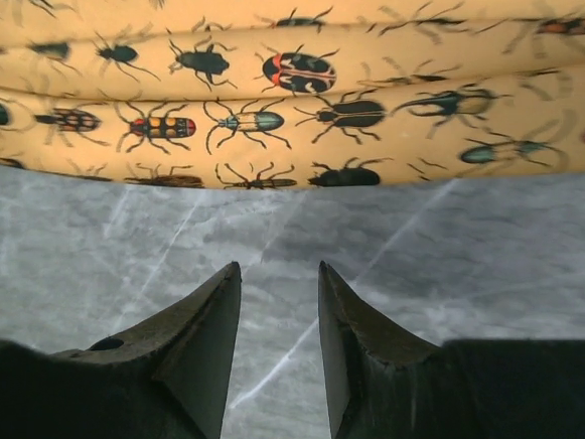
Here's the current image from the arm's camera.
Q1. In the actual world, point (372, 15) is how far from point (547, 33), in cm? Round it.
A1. Roughly 5 cm in a straight line.

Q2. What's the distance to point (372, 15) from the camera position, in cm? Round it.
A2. Roughly 12 cm.

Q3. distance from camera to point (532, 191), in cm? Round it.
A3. Maybe 14 cm.

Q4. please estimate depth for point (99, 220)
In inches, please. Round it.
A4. The depth is 7 in.

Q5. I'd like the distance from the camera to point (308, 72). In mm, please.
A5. It's 133 mm away.

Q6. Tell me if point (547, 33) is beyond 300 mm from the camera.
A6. No

